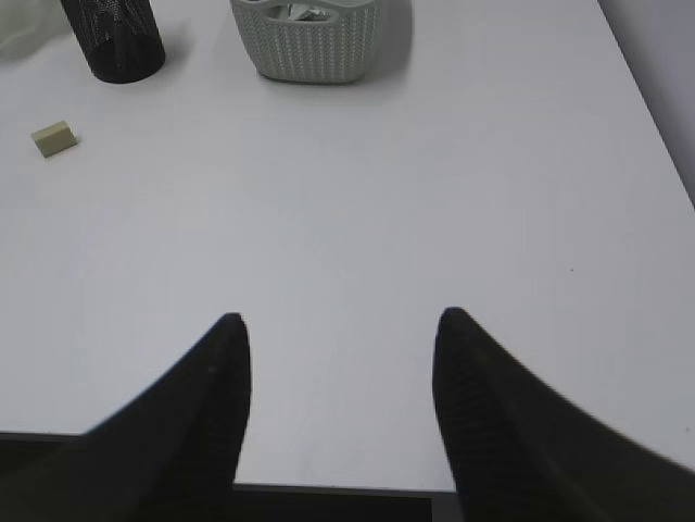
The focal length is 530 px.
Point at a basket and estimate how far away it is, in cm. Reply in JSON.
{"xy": [331, 51], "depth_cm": 49.4}
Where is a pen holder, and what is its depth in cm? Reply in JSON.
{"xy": [116, 33], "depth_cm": 50.7}
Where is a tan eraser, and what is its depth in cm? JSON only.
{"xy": [54, 138], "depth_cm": 47.0}
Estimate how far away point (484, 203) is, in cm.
43.0
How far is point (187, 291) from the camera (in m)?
0.38
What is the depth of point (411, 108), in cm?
50.7
